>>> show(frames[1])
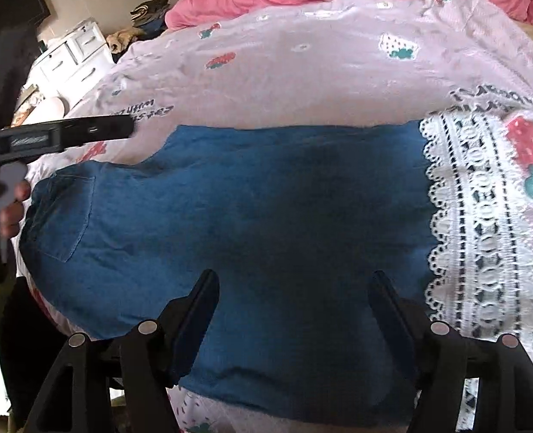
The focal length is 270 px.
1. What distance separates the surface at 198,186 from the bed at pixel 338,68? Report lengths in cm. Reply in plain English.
About 23 cm apart.
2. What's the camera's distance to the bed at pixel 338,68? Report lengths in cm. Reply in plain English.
Roughly 28 cm.
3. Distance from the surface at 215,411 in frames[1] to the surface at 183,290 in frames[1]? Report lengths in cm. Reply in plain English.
Roughly 9 cm.
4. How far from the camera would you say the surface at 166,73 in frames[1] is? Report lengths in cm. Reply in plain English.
The depth is 45 cm.
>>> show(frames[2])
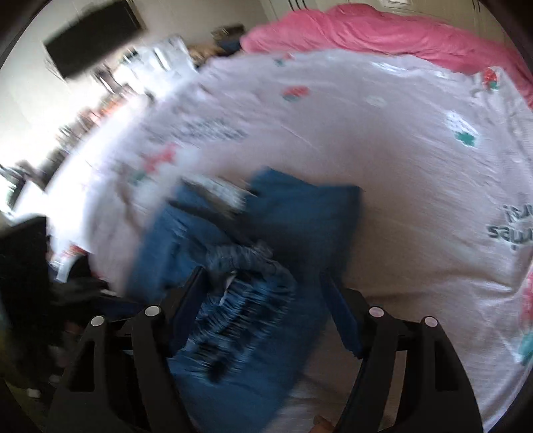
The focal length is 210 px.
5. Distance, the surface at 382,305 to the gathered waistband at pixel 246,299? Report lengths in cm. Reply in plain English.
It's about 9 cm.
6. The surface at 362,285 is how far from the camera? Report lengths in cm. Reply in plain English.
Roughly 13 cm from the viewpoint.
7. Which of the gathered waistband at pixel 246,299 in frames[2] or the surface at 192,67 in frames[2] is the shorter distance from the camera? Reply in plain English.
The gathered waistband at pixel 246,299 in frames[2] sits closer.
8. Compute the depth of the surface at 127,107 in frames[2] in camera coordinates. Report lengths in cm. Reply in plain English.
Around 95 cm.
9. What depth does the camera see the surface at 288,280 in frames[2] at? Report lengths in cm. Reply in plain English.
Estimated at 12 cm.
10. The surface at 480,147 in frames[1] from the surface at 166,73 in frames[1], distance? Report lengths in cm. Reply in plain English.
Roughly 53 cm.
